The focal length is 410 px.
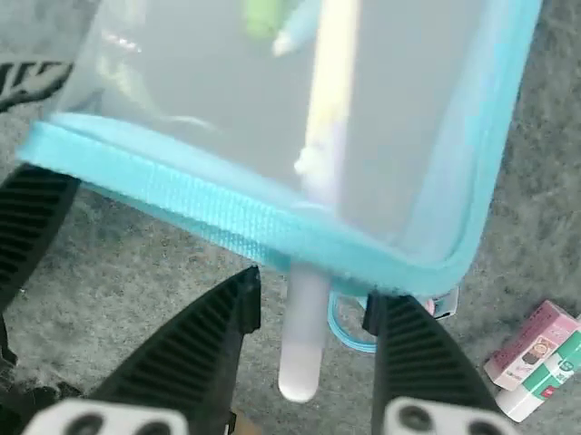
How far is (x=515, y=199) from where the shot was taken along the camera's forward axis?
22.4 cm

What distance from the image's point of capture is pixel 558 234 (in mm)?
231

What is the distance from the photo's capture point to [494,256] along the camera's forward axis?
0.236 m

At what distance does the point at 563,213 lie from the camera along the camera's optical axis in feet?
0.745

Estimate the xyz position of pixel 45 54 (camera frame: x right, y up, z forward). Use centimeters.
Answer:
(-12.2, 7.9, 19.8)

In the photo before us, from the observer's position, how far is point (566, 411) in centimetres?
27.7

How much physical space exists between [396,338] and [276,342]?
0.571ft

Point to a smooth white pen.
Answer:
(308, 349)

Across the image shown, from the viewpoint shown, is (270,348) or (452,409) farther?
(270,348)

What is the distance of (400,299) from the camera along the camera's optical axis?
11.0 centimetres

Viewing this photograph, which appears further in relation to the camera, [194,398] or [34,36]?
[34,36]

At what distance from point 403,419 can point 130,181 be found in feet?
0.294

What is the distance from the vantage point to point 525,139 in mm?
213

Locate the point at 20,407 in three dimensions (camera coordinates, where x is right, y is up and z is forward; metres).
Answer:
(-0.180, -0.123, 0.263)

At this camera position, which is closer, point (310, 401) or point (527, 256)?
point (527, 256)

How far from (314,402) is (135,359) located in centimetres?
21.5

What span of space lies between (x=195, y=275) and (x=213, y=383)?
15.9cm

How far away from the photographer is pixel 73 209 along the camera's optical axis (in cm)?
22.6

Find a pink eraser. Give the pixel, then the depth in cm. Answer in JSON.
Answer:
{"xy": [533, 349], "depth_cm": 24.4}
